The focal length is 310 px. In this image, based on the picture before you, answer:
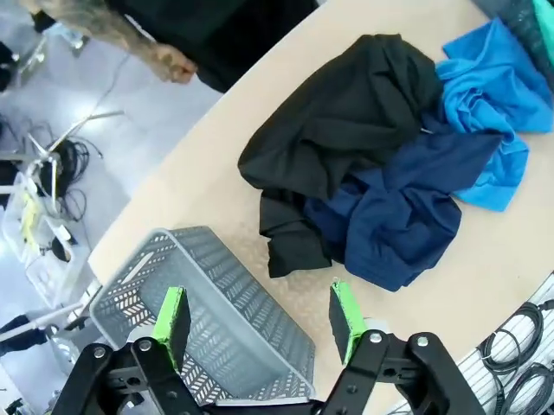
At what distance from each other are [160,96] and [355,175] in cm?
135.3

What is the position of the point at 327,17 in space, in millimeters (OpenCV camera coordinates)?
(80, -299, 424)

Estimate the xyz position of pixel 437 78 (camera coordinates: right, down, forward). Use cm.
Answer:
(18.7, -15.1, 31.0)

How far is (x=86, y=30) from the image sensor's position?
405mm

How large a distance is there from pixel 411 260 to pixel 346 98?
0.219 meters

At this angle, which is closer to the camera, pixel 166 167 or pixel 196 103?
pixel 166 167

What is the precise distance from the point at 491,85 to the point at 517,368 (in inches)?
25.09

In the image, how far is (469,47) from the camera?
0.376m

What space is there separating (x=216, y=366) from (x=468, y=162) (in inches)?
20.35

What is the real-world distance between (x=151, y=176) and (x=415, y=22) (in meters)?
0.508

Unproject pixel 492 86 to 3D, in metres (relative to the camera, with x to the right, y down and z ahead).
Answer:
(0.297, -0.168, 0.334)

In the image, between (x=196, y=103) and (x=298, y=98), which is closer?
(x=298, y=98)

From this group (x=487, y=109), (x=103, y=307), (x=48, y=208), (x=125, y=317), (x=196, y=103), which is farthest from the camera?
(x=48, y=208)

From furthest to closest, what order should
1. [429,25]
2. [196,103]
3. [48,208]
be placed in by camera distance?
[48,208] → [196,103] → [429,25]

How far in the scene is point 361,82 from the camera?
31.5 centimetres

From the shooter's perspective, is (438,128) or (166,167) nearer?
(438,128)

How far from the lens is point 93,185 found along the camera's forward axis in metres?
1.570

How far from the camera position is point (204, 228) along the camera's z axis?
480mm

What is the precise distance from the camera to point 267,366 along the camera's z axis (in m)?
0.490

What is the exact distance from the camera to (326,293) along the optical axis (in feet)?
1.520

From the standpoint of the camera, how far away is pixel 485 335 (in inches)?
16.42

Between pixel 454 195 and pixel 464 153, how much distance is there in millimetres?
104

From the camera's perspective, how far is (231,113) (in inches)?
18.48
